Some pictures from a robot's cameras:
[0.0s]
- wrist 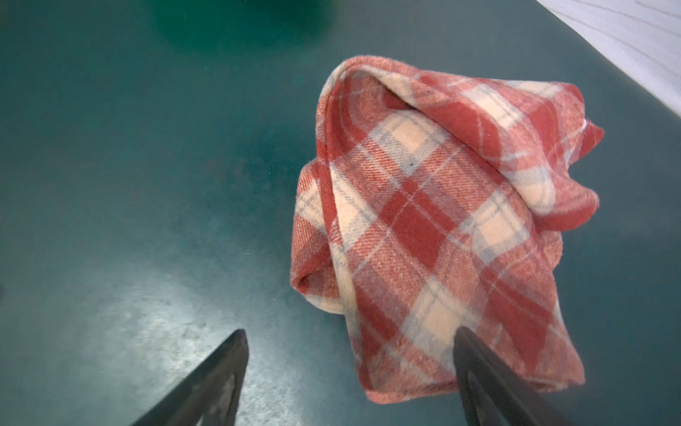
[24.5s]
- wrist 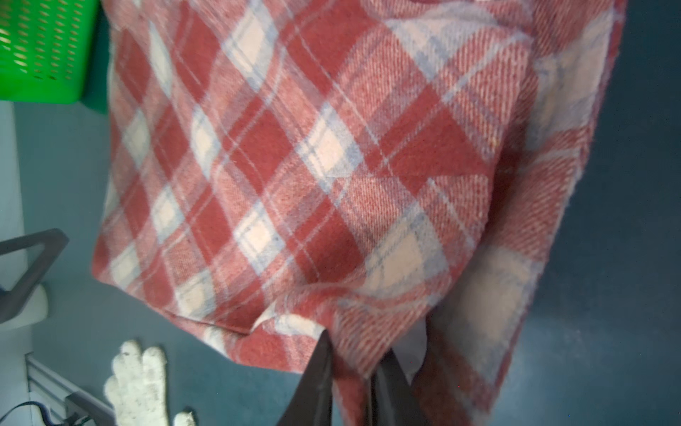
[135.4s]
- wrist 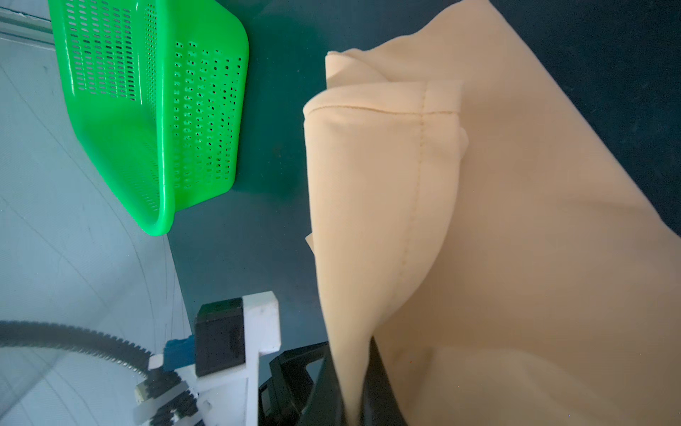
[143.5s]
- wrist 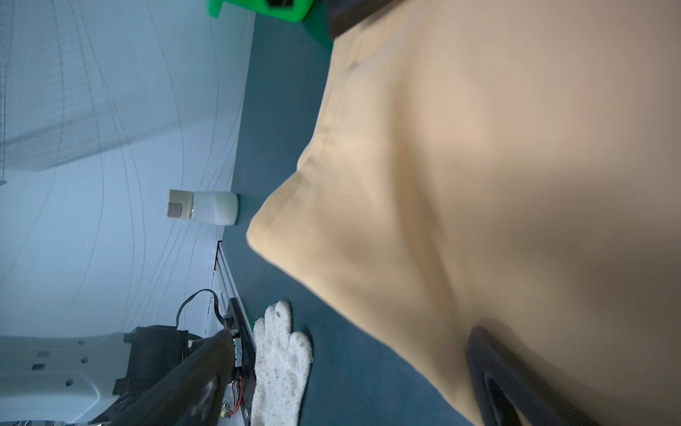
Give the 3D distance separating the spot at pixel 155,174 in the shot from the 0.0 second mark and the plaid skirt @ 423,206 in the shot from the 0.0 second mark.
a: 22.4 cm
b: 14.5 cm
a
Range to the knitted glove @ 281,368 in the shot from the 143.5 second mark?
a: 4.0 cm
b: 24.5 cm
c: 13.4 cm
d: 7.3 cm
b
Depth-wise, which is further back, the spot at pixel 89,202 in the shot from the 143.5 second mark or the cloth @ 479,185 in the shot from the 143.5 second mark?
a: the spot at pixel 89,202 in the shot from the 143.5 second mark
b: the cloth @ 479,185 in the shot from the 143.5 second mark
a
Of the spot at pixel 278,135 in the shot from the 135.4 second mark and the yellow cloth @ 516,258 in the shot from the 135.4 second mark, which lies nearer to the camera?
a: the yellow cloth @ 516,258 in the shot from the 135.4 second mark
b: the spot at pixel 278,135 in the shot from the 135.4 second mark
a
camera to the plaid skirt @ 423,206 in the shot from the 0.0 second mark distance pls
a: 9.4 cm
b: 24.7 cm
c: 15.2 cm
c
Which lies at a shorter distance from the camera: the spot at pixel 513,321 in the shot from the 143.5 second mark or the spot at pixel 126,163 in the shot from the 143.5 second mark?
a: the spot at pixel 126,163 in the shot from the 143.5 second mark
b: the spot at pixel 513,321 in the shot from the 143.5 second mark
b
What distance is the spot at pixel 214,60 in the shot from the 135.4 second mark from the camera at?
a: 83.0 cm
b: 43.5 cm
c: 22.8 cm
c
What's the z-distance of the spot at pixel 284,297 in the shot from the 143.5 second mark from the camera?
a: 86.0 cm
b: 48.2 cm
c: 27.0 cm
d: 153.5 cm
c
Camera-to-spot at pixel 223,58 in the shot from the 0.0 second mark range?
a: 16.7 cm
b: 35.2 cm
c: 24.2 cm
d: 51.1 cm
c
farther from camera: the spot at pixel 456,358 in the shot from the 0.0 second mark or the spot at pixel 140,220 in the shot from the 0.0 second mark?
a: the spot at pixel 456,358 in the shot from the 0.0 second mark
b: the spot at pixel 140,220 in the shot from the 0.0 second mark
b
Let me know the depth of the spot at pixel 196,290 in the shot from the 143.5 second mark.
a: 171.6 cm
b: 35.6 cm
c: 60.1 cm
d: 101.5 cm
c
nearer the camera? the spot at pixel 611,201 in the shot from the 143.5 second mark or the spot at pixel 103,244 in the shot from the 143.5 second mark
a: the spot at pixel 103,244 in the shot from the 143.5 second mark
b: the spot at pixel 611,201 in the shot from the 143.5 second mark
b
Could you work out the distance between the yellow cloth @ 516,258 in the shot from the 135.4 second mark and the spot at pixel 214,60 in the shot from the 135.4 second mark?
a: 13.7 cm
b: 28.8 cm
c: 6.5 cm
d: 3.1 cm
b
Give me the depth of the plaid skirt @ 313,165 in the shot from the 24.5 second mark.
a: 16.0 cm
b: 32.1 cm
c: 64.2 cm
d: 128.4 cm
a
